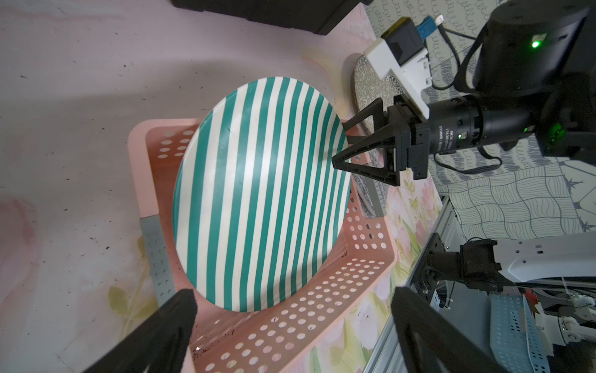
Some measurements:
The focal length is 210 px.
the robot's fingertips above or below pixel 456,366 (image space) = above
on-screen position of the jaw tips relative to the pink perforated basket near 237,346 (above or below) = above
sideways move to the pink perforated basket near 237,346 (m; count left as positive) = 0.057
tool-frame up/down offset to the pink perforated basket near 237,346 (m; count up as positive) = -0.142
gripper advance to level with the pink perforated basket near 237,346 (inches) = 2.1
